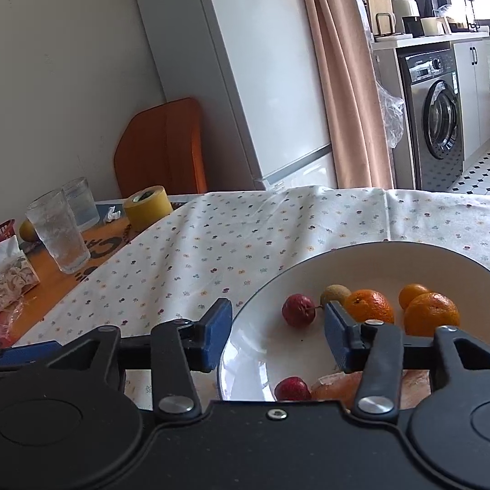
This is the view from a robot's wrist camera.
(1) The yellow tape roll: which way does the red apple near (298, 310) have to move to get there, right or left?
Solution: left
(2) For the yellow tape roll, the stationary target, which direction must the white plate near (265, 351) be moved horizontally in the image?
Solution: left
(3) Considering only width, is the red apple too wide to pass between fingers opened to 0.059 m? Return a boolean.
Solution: false
